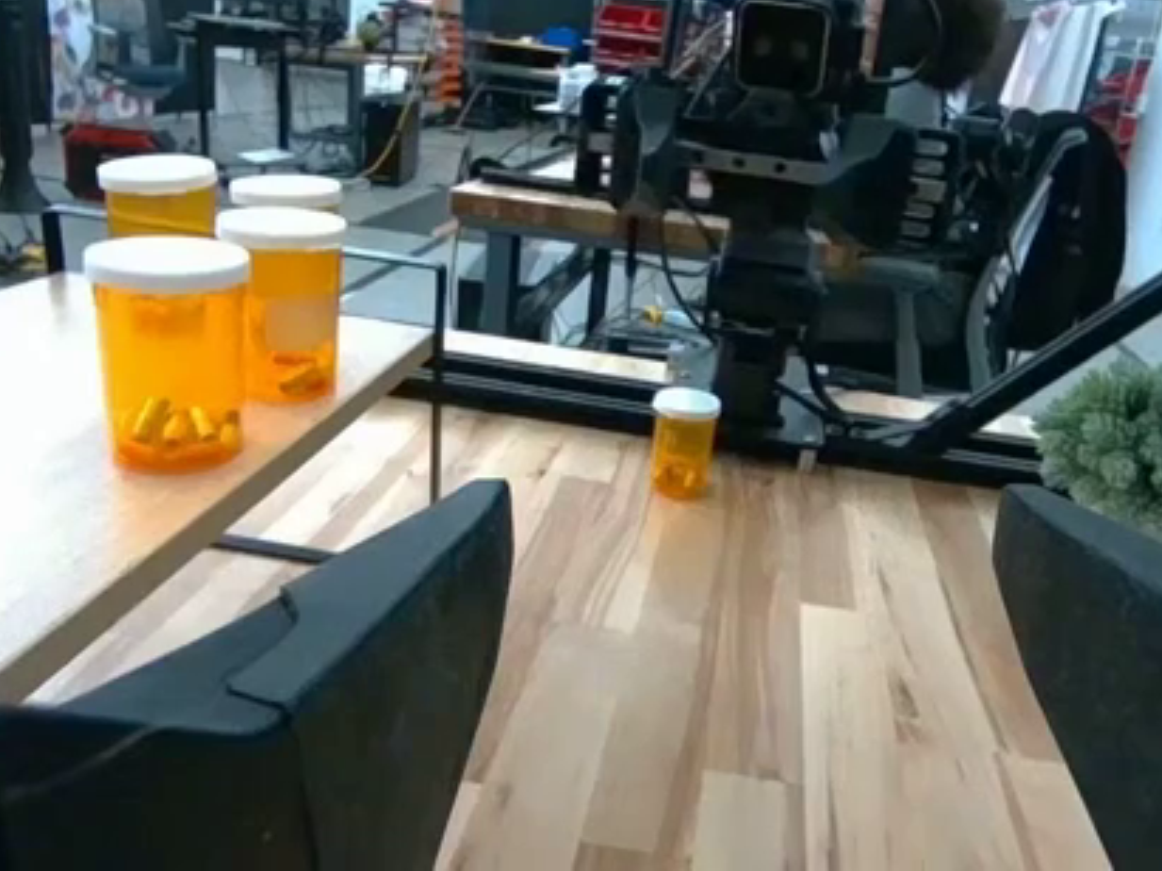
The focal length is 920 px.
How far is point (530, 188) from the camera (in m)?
1.752
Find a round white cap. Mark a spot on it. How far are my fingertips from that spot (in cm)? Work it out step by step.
Where the fingertips would meet: at (775, 529), depth ≈ 11.0 cm
Round white cap: at (159, 173), depth ≈ 37.2 cm
Ahead = object depth − fingertip depth = 37.2 − 11.0 = 26.2 cm
Right of the fingertips ≈ -22.7 cm
Down from the fingertips ≈ -9.9 cm
Straight-line distance = √(ahead² + right² + down²) = √(26.2² + (-22.7)² + (-9.9)²) = 36.1 cm
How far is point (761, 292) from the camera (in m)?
0.658
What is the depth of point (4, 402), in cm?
31.1
